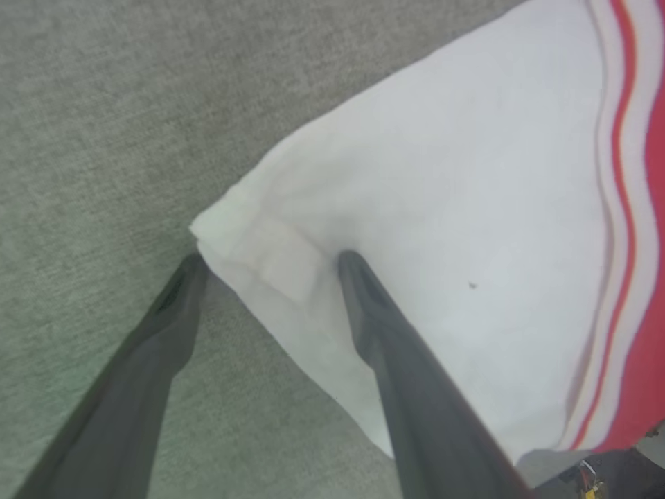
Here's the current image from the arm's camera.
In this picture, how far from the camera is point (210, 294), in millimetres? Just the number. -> 90
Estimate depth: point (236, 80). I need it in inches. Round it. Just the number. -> 3
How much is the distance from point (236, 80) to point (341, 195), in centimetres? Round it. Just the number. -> 4
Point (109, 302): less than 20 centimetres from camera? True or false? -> True
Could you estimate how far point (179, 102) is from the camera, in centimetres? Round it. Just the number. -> 8
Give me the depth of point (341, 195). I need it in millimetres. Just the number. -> 95
